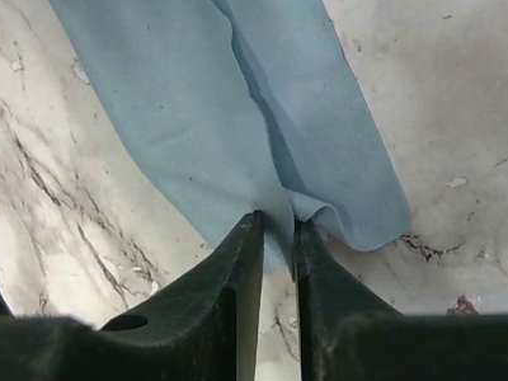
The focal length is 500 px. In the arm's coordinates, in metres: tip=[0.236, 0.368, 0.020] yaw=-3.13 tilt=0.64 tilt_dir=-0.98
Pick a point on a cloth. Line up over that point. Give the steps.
Cloth: pixel (230, 48)
Where the gripper would land: (281, 226)
Gap right in the image ≈ -0.014 m
Gap up in the image ≈ 0.052 m
Image right, in the arm's axes = (cos(yaw), sin(yaw)) = (cos(-3.13), sin(-3.13)) = (-1.000, -0.012)
Image up, in the arm's axes = (-sin(yaw), cos(yaw)) = (0.012, -1.000)
Move = gap right × image right + gap up × image up = -0.014 × (-1.000, -0.012) + 0.052 × (0.012, -1.000) = (0.015, -0.052) m
New position = tip + move = (0.236, 0.368) + (0.015, -0.052) = (0.251, 0.316) m
Distance to move = √(0.015² + (-0.052)²) = 0.054 m
Lined up already (within 0.02 m)? 0.054 ≥ 0.02, so no
